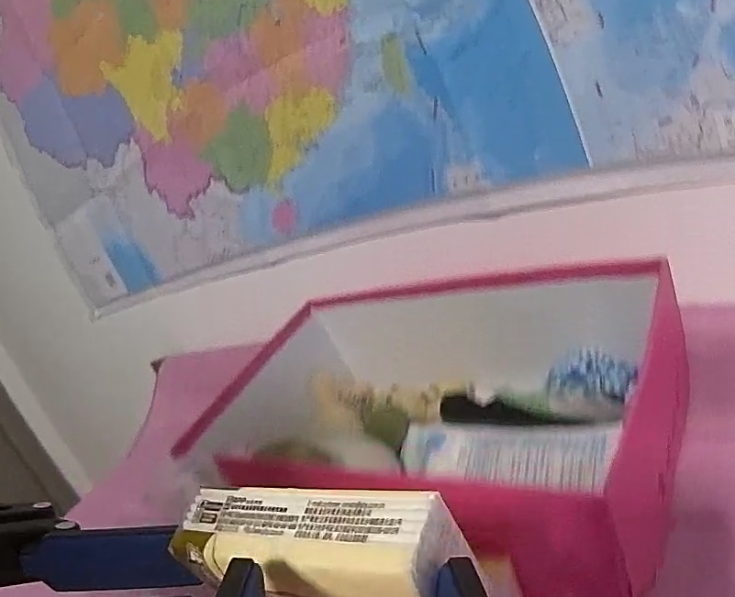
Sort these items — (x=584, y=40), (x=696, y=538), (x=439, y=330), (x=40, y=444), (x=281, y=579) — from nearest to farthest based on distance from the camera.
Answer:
(x=281, y=579) < (x=696, y=538) < (x=584, y=40) < (x=439, y=330) < (x=40, y=444)

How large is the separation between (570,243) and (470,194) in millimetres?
78

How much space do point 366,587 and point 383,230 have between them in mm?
367

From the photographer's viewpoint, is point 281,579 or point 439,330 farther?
point 439,330

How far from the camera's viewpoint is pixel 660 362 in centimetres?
23.9

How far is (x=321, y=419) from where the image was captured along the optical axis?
1.330ft

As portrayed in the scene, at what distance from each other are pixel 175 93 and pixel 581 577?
0.514 metres

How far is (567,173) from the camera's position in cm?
34.7

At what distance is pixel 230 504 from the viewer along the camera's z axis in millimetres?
143

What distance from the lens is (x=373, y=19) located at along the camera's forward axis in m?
0.365

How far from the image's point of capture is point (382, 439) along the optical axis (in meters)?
0.324

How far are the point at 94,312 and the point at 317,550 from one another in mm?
847

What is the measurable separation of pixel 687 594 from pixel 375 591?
187 mm

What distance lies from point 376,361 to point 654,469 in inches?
10.64

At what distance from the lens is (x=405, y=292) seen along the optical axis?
1.330 ft

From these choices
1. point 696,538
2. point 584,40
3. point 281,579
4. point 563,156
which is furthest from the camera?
point 563,156

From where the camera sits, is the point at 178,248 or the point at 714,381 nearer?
the point at 714,381

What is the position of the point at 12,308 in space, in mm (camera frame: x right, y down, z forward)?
(-797, -17, 1104)

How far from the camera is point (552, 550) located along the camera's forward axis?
19.9cm

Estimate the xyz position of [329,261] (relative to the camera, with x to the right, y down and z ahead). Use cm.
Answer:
(-3.3, -3.3, 50.5)

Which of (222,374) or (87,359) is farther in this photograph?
(87,359)

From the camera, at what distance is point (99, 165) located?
0.633 meters

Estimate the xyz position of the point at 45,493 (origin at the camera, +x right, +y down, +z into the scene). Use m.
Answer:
(-0.901, 0.501, 1.319)
